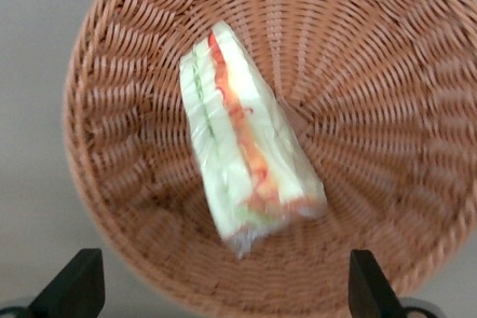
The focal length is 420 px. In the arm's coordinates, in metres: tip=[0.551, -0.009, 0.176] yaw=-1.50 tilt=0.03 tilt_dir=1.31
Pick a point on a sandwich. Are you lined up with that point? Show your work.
Sandwich: at (245, 140)
Going straight down, the gripper lands at: (239, 207)
Gap right in the picture ≈ 0.002 m
Gap up in the picture ≈ 0.031 m
Picture right, in the arm's axes = (cos(yaw), sin(yaw)) = (cos(-1.50), sin(-1.50)) = (0.071, -0.997)
Picture up, in the arm's axes = (-sin(yaw), cos(yaw)) = (0.997, 0.071)
Move = gap right × picture right + gap up × picture up = 0.002 × (0.071, -0.997) + 0.031 × (0.997, 0.071) = (0.031, 0.000) m
New position = tip + move = (0.551, -0.009) + (0.031, 0.000) = (0.582, -0.009) m
Distance to move = √(0.031² + 0.000²) = 0.031 m
Lined up (within 0.02 m)? 0.031 ≥ 0.02, so no
